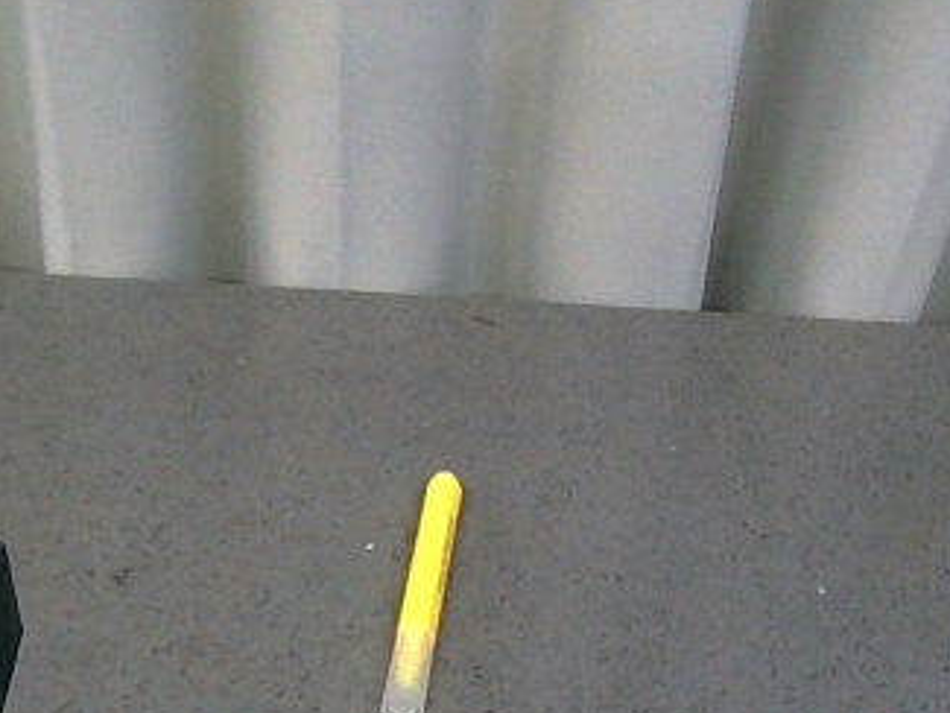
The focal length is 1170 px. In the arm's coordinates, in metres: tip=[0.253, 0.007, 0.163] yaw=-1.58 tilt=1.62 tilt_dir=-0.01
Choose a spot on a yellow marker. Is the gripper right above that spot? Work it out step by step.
Yellow marker: pixel (407, 685)
Where the gripper would land: below the image
Gap right in the image ≈ 0.012 m
Gap up in the image ≈ 0.243 m
Image right, in the arm's axes = (cos(yaw), sin(yaw)) = (cos(-1.58), sin(-1.58)) = (-0.009, -1.000)
Image up, in the arm's axes = (-sin(yaw), cos(yaw)) = (1.000, -0.009)
Move = gap right × image right + gap up × image up = 0.012 × (-0.009, -1.000) + 0.243 × (1.000, -0.009) = (0.243, -0.014) m
Goal = tip + move = (0.253, 0.007) + (0.243, -0.014) = (0.496, -0.007) m
Length of the move = √(0.243² + (-0.014)²) = 0.243 m
Lined up (within 0.02 m)? 0.243 ≥ 0.02, so no
